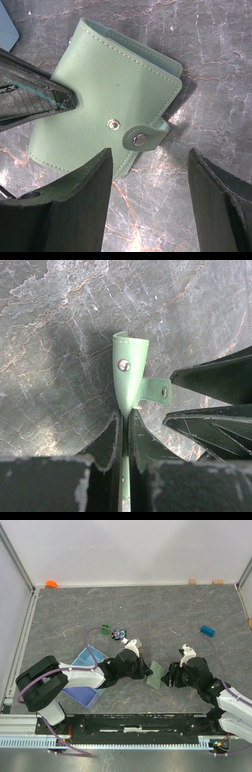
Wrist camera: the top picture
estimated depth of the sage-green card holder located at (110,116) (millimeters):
156
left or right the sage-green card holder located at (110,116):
left
